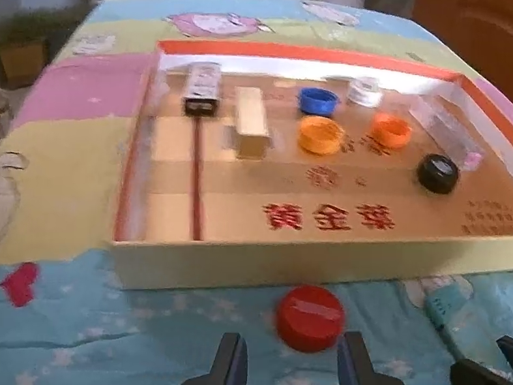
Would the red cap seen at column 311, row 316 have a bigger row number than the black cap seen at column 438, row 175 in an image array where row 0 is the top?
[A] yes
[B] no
[A]
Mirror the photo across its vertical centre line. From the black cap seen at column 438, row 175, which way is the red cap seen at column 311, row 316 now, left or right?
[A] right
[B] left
[A]
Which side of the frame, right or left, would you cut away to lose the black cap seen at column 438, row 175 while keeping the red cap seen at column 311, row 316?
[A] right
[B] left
[A]
